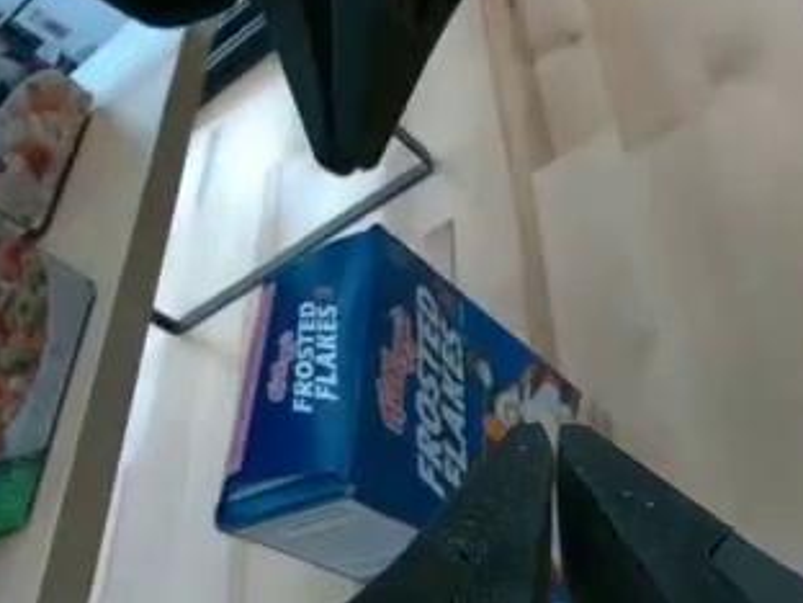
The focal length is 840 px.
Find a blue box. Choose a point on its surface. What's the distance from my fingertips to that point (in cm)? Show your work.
Where the fingertips would meet: pixel (553, 460), depth ≈ 11.0 cm
Blue box: pixel (392, 380), depth ≈ 19.2 cm
Ahead = object depth - fingertip depth = 19.2 - 11.0 = 8.2 cm
Right of the fingertips ≈ -2.9 cm
Down from the fingertips ≈ -0.4 cm
Straight-line distance = √(ahead² + right² + down²) = √(8.2² + (-2.9)² + (-0.4)²) = 8.7 cm
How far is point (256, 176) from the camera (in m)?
0.543
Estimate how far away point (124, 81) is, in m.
0.307
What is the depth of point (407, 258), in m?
0.215
